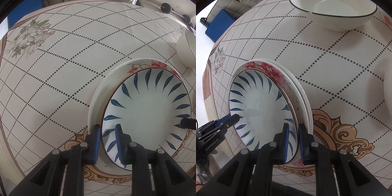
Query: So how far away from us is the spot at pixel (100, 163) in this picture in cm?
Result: 15.9
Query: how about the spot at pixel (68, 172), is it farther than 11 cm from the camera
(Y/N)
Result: N
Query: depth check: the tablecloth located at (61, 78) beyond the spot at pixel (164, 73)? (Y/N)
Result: Y
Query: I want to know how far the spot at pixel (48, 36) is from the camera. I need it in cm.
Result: 15.1
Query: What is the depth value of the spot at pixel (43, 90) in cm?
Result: 15.4
